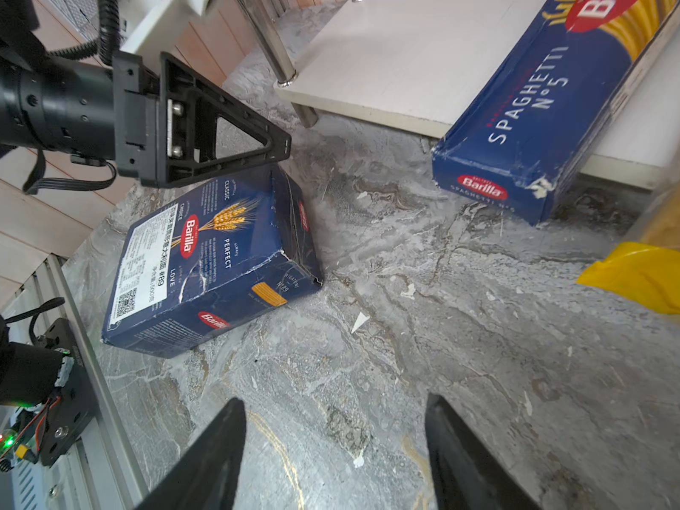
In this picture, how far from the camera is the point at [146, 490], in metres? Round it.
0.25
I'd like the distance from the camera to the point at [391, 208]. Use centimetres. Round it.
29
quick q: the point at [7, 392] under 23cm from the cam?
Nope
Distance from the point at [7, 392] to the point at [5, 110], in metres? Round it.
0.31
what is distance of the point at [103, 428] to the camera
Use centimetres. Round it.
30
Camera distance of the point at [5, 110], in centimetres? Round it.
16
